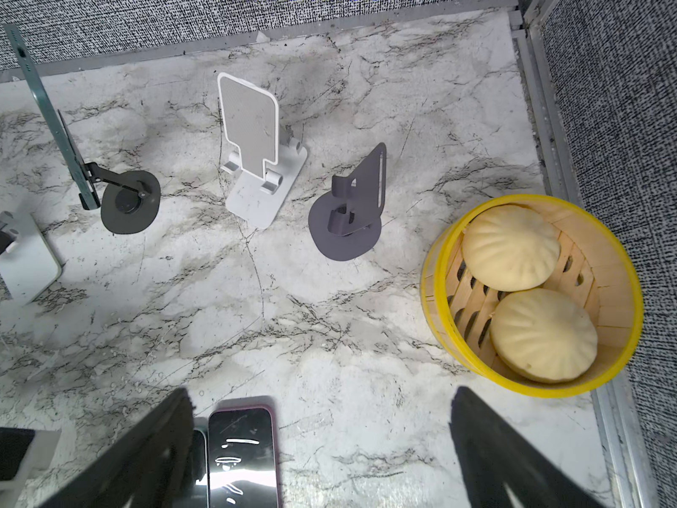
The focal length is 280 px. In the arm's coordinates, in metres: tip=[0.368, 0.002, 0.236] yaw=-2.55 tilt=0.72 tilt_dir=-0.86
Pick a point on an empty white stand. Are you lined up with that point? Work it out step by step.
Empty white stand: pixel (254, 145)
Where the gripper would land, going straight down: (337, 347)
Offset right in the picture ≈ -0.077 m
Offset up in the picture ≈ 0.187 m
Picture right, in the arm's axes = (cos(yaw), sin(yaw)) = (cos(-2.55), sin(-2.55)) = (-0.830, -0.558)
Picture up, in the arm's axes = (-sin(yaw), cos(yaw)) = (0.558, -0.830)
Move = offset right × picture right + offset up × picture up = -0.077 × (-0.830, -0.558) + 0.187 × (0.558, -0.830) = (0.168, -0.112) m
Target = tip + move = (0.368, 0.002) + (0.168, -0.112) = (0.536, -0.110) m
Distance to move = √(0.168² + (-0.112)²) = 0.202 m
Lined up (within 0.02 m)? 0.202 ≥ 0.02, so no
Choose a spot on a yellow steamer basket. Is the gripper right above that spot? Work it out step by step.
Yellow steamer basket: pixel (444, 263)
Where the gripper would land, going straight down: (337, 347)
Offset right in the picture ≈ 0.098 m
Offset up in the picture ≈ 0.072 m
Picture right, in the arm's axes = (cos(yaw), sin(yaw)) = (cos(-2.55), sin(-2.55)) = (-0.830, -0.558)
Picture up, in the arm's axes = (-sin(yaw), cos(yaw)) = (0.558, -0.830)
Move = offset right × picture right + offset up × picture up = 0.098 × (-0.830, -0.558) + 0.072 × (0.558, -0.830) = (-0.041, -0.114) m
Target = tip + move = (0.368, 0.002) + (-0.041, -0.114) = (0.327, -0.112) m
Distance to move = √((-0.041)² + (-0.114)²) = 0.121 m
Lined up (within 0.02 m)? 0.121 ≥ 0.02, so no
